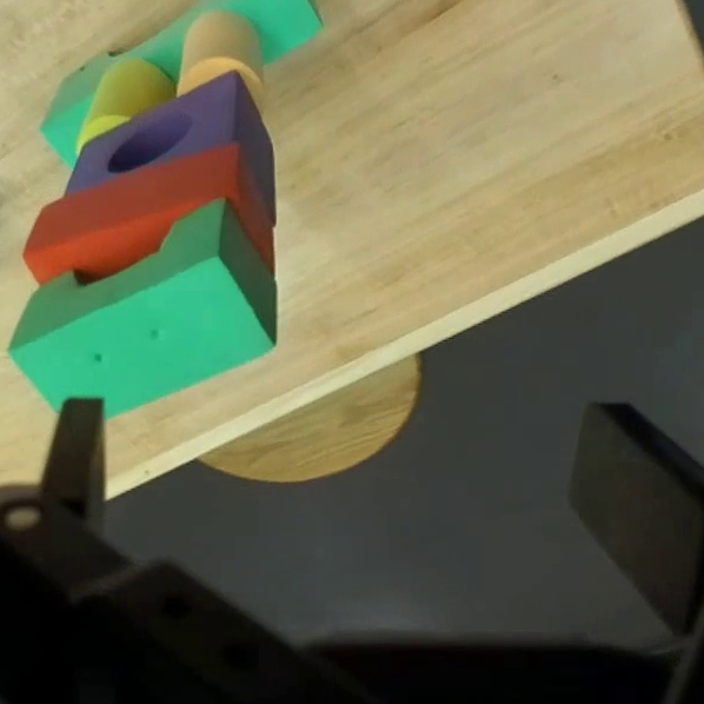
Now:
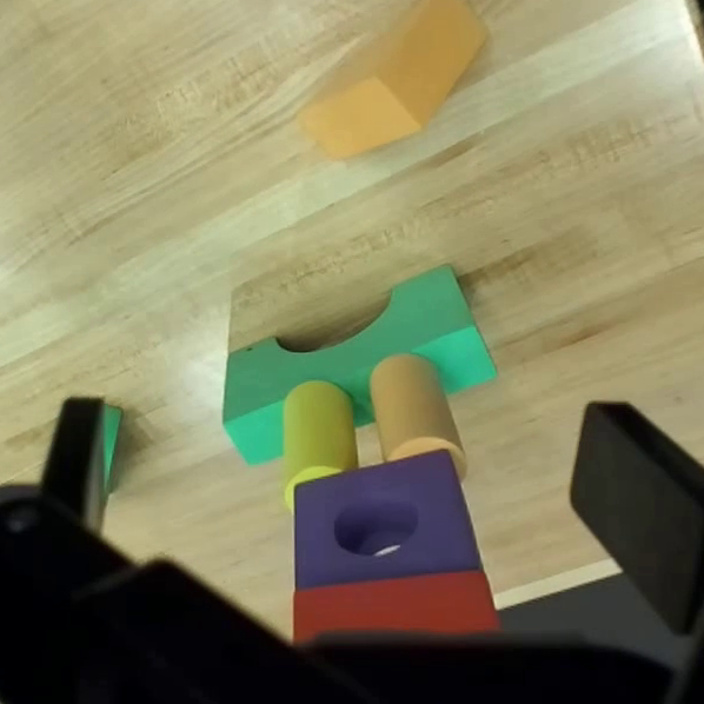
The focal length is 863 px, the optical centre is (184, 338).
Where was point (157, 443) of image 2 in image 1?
[10, 199]
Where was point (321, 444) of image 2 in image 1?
[118, 103]
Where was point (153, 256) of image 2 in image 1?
out of view
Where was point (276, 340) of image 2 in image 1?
[107, 53]
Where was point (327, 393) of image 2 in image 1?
[138, 67]
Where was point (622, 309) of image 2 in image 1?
out of view
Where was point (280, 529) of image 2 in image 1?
hidden
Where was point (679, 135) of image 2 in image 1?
out of view
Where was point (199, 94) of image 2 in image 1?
out of view
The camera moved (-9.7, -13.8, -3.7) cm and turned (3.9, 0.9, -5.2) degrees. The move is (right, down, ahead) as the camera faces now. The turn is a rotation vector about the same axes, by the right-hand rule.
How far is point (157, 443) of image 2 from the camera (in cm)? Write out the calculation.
Same point in image 1: (10, 199)
Lens distortion: small
With the camera's turn undone = (10, 199) rotated by (-3.9, -0.9, 5.2) degrees = (8, 243)
Parallax in y = 243 − 443 = -200 px
Pixels from centre = 243 − 338 = -95 px
Depth = (focal length × move down − pixels from centre × move ahead) / parallax = (863 × (-13.8) − (-95) × (-3.7)) / (-200) = (-11909.4 − 351.5) / (-200) = -12260.9 / (-200) = 61.3 cm
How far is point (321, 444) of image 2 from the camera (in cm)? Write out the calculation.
Same point in image 1: (118, 103)
Lens distortion: small
With the camera's turn undone = (118, 103) rotated by (-3.9, -0.9, 5.2) degrees = (124, 159)
Parallax in y = 159 − 444 = -285 px
Pixels from centre = 159 − 338 = -179 px
Depth = (focal length × move down − pixels from centre × move ahead) / parallax = (863 × (-13.8) − (-179) × (-3.7)) / (-285) = (-11909.4 − 662.3) / (-285) = -12571.7 / (-285) = 44.1 cm
